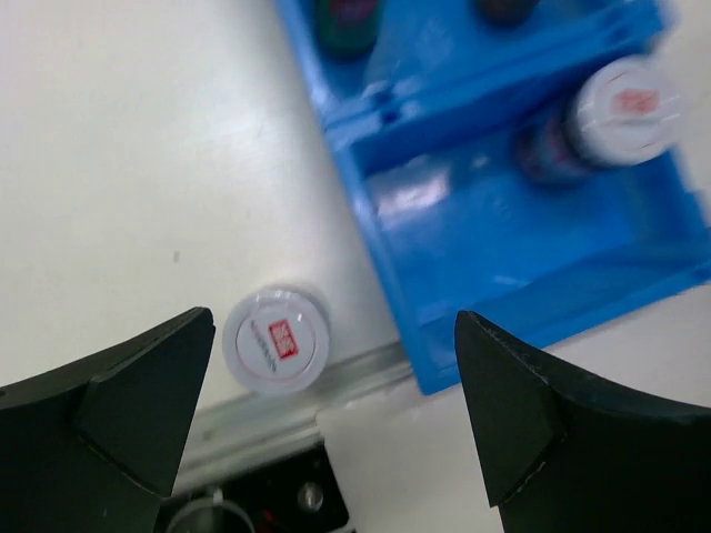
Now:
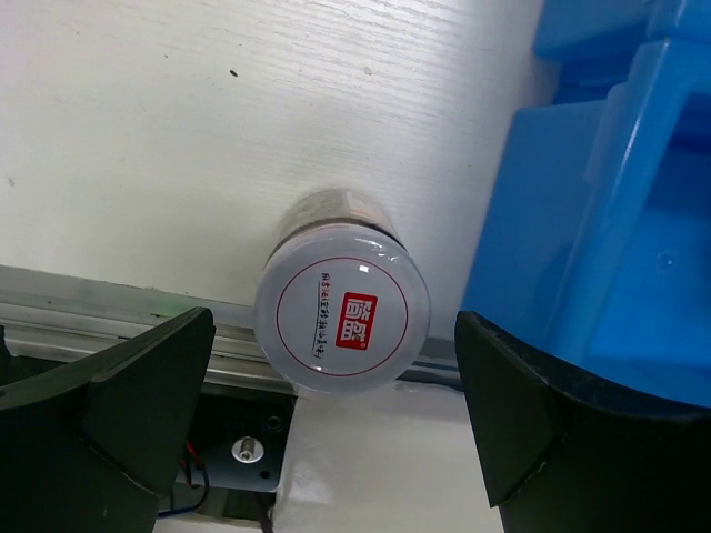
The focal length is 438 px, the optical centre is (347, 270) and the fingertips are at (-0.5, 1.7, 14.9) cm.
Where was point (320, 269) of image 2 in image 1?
[249, 320]
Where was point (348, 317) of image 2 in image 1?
[277, 339]
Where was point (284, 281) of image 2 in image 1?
[233, 336]
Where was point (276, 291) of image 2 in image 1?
[231, 343]
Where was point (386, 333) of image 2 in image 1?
[304, 338]
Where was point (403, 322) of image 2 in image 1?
[310, 327]
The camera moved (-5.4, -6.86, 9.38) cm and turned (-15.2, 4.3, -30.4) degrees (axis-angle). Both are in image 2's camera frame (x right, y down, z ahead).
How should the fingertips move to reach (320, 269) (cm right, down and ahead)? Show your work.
In image 1: (249, 320)
Lens distortion: small
With the camera's turn undone = (249, 320) rotated by (15.2, -4.3, 30.4) degrees = (231, 140)
Parallax in y = 140 - 269 = -129 px
Pixels from centre = 140 - 270 = -130 px
Depth = (focal length * move down - pixels from centre * move ahead) / parallax = (438 * (-6.86) - (-130) * 9.38) / (-129) = (-3004.68 - (-1219.4)) / (-129) = -1785.28 / (-129) = 13.8 cm
Right of the camera = (x - centre x) * depth / focal length = (320 - 347) * 13.8 / 438 = -0.9 cm
Down from the camera = (y - centre y) * depth / focal length = (269 - 270) * 13.8 / 438 = 0.0 cm
From the fingertips = (right, down, depth) - fingertips = (-0.9, 0.0, 13.8) - (-0.5, 1.7, 14.9) = (-0.4, -1.7, -1.1) cm
Between the fingers? no
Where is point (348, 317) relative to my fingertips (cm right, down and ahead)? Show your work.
In image 1: (277, 339)
Lens distortion: small
With the camera's turn undone = (277, 339) rotated by (15.2, -4.3, 30.4) degrees = (248, 173)
Parallax in y = 173 - 317 = -144 px
Pixels from centre = 173 - 270 = -97 px
Depth = (focal length * move down - pixels from centre * move ahead) / parallax = (438 * (-6.86) - (-97) * 9.38) / (-144) = (-3004.68 - (-909.86)) / (-144) = -2094.82 / (-144) = 14.5 cm
Right of the camera = (x - centre x) * depth / focal length = (348 - 347) * 14.5 / 438 = 0.0 cm
Down from the camera = (y - centre y) * depth / focal length = (317 - 270) * 14.5 / 438 = 1.6 cm
From the fingertips = (right, down, depth) - fingertips = (0.0, 1.6, 14.5) - (-0.5, 1.7, 14.9) = (0.5, -0.1, -0.4) cm
Between the fingers? yes
